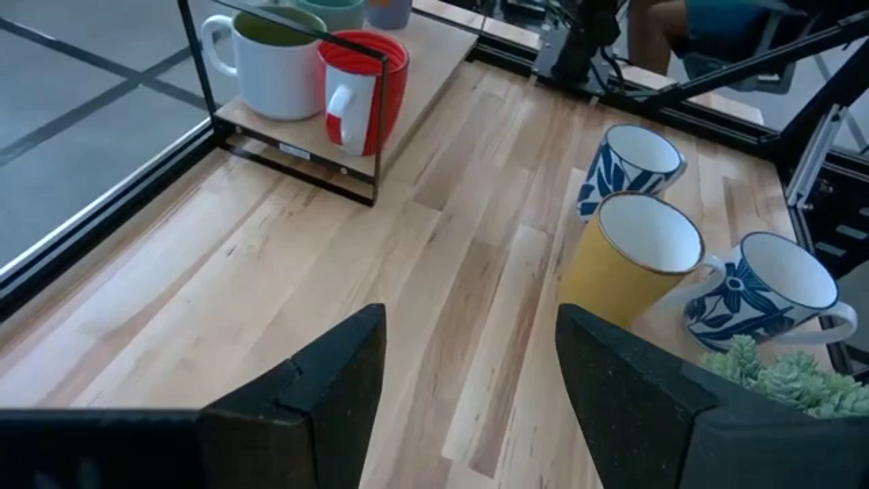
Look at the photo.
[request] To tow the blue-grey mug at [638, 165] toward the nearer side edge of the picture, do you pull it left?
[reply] no
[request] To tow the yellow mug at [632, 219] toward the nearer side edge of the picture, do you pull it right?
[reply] yes
